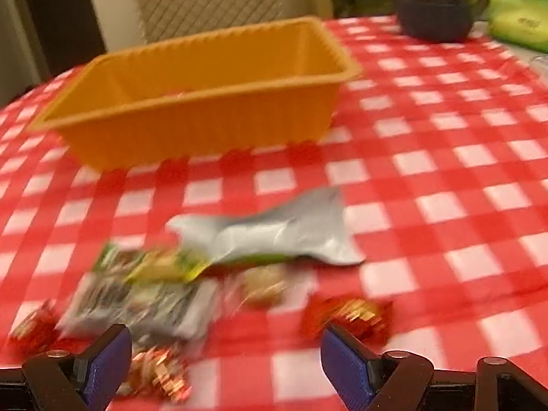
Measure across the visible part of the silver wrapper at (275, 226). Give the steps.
Real span ≈ 11.2 cm
Endpoints: (166, 226), (346, 226)
Span in the image = 346 - 166 = 180 px
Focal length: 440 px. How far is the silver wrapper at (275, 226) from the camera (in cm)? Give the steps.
Distance = focal length · real span / span in the image = 440 · 11.2 / 180 = 27.4 cm
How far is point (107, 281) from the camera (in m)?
0.252
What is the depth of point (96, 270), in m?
0.272
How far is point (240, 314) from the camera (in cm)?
24.0
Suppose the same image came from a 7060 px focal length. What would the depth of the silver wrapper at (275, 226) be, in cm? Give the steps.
Distance = focal length · real span / span in the image = 7060 · 11.2 / 180 = 439.3 cm
